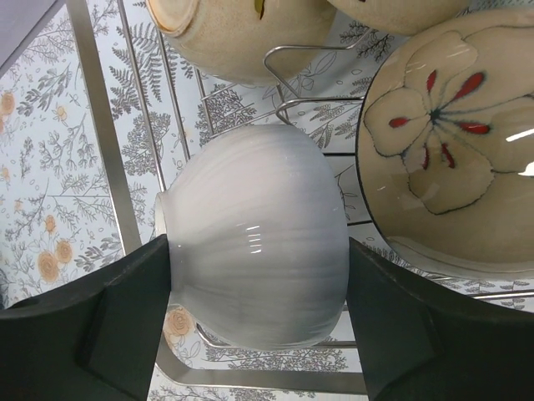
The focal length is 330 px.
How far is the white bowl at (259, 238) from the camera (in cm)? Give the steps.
Physical size ≈ 7.2 cm
Opposite edges: (169, 245), (346, 231)
Size in pixels = √((346 - 169)² + (245 - 231)²) = 178 px
Depth = focal length × physical size / size in pixels = 330 × 7.2 / 178 = 13.3 cm
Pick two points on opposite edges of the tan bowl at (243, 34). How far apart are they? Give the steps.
Physical size ≈ 8.4 cm
Opposite edges: (169, 43), (324, 43)
Size in pixels = 324 - 169 = 155 px
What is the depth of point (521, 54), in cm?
9.3
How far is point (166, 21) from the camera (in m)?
0.17
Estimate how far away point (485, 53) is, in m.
0.10
